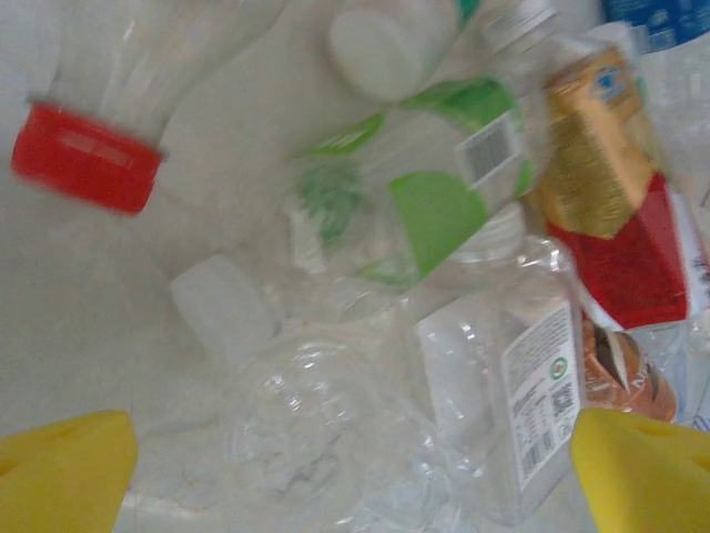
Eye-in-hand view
If a vertical crop line were drawn between the red cap at (85, 158) and the green-labelled bottle at (433, 189), which side, right or left, should you keep to retain the green-labelled bottle at (433, 189)?
=> right
If a cover slid in from the right edge of the image, would the green-labelled bottle at (433, 189) be hidden before or after the red cap at (85, 158)?
=> before
If depth keying removed only the more distant of the green-labelled bottle at (433, 189) and the red cap at (85, 158), would the red cap at (85, 158) disappear from the picture?
=> no
